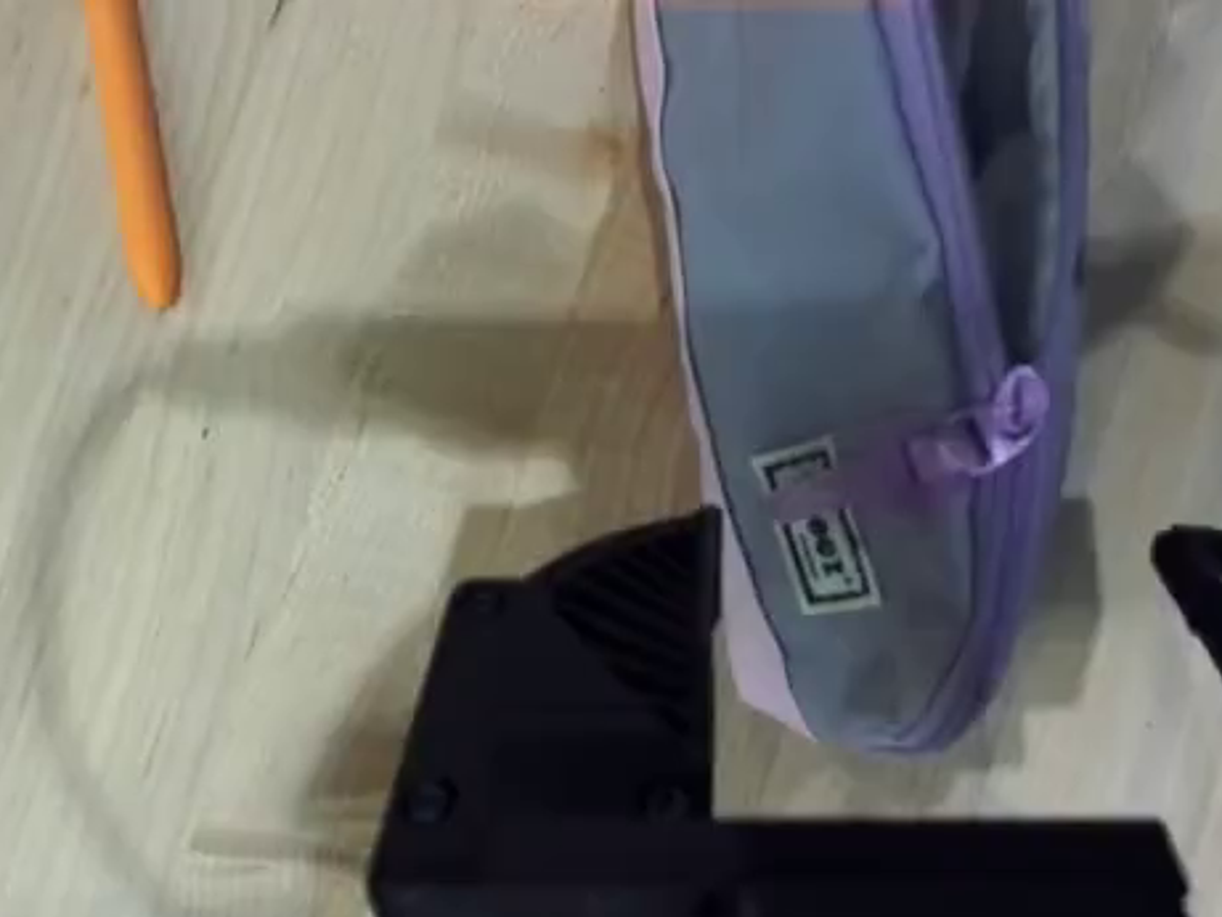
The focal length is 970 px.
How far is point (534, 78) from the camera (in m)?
0.26
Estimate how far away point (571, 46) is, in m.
0.26
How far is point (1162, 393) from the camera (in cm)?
29.7
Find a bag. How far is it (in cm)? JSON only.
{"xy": [852, 348], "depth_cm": 19.7}
